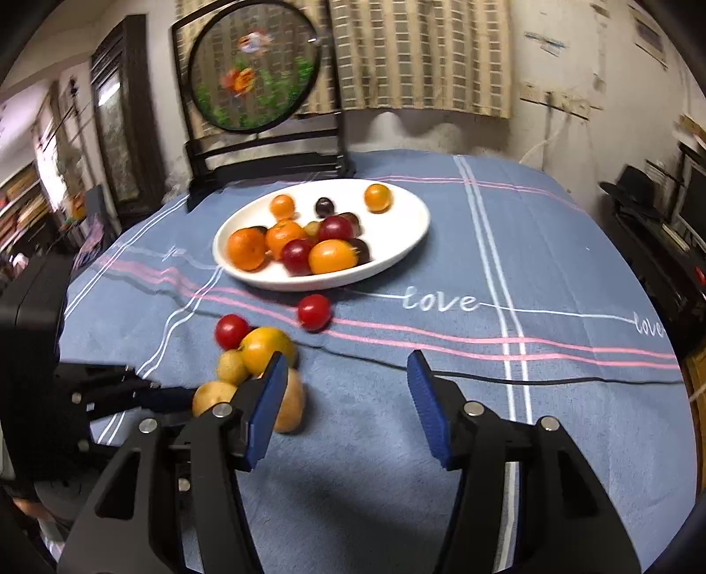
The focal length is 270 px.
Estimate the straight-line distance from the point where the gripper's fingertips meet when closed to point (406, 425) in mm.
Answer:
64

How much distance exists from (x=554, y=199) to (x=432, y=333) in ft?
1.21

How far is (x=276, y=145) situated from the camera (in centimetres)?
110.8

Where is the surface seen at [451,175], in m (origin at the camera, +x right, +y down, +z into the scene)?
(0.180, -0.199, 0.428)

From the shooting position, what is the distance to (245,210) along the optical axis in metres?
0.36

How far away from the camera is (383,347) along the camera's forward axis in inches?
7.87

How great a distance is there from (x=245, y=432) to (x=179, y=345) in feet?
0.65

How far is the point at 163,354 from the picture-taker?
210 millimetres

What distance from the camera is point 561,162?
77.1cm

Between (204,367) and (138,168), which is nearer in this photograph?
(204,367)

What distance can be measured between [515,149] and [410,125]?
43.9cm

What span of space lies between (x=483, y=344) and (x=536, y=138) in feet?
3.54

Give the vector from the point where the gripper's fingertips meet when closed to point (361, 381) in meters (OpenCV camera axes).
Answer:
(0.007, 0.028, 0.051)

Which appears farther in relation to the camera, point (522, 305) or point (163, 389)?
point (522, 305)

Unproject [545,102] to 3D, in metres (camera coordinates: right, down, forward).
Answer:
(0.764, -0.727, 0.656)

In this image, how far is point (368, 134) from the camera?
99.2 cm

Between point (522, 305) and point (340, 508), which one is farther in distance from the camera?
point (522, 305)

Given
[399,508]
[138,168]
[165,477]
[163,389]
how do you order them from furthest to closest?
[138,168] → [163,389] → [399,508] → [165,477]

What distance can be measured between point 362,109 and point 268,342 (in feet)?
3.20

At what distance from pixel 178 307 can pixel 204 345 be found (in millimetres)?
76

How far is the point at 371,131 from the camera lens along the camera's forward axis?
979mm

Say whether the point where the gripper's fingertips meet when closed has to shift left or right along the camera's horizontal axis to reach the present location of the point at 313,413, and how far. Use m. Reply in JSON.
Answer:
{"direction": "left", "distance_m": 0.025}

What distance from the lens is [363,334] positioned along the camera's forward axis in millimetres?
213

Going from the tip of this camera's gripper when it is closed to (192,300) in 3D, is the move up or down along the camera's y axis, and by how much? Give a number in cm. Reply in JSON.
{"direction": "up", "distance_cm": 2.3}

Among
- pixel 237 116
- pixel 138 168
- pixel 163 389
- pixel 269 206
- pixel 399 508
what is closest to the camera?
pixel 399 508

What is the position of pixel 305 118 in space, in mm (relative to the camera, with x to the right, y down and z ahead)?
(-183, -710, 969)

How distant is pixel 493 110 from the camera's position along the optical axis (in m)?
0.69
